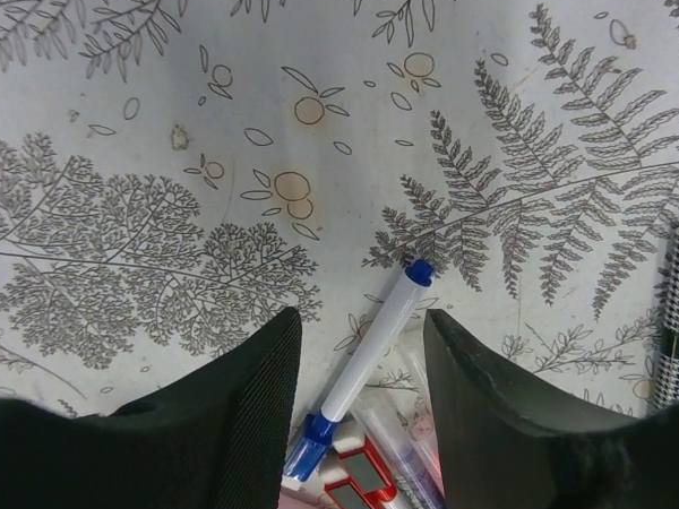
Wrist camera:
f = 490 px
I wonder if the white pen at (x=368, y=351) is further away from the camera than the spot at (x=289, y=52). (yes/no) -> yes
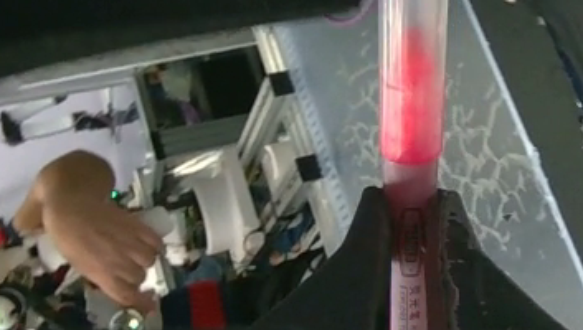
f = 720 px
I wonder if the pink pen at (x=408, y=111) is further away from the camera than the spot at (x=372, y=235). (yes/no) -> yes
